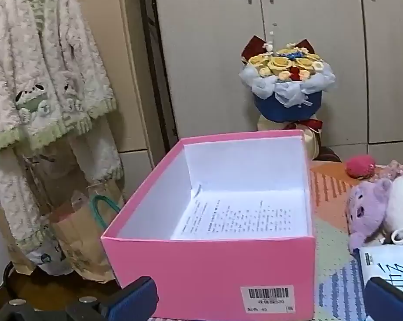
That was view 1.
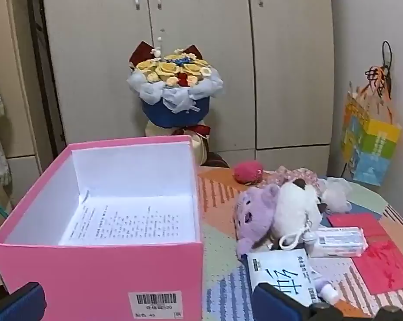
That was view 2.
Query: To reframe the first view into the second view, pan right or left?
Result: Right
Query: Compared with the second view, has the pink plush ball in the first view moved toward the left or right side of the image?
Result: Right
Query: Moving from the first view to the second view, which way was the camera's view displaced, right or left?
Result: Right
